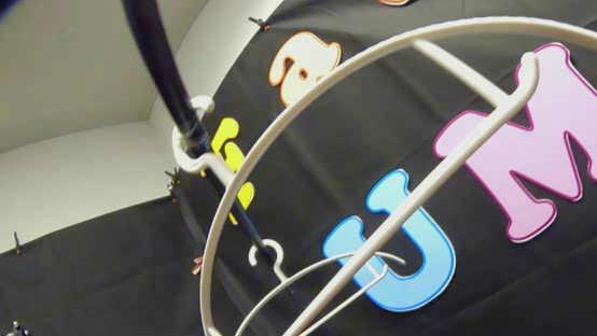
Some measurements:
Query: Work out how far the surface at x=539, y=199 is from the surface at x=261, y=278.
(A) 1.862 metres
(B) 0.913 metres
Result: (B) 0.913 metres
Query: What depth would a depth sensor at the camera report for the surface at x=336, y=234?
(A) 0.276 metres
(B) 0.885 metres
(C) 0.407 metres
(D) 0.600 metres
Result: (B) 0.885 metres
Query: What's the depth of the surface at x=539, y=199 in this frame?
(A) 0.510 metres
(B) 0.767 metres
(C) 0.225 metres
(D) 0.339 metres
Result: (A) 0.510 metres
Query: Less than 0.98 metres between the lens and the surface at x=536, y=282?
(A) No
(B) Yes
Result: (B) Yes
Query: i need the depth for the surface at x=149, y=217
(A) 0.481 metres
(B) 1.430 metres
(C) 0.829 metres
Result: (B) 1.430 metres
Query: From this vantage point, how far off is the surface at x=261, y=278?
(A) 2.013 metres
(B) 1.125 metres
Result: (B) 1.125 metres
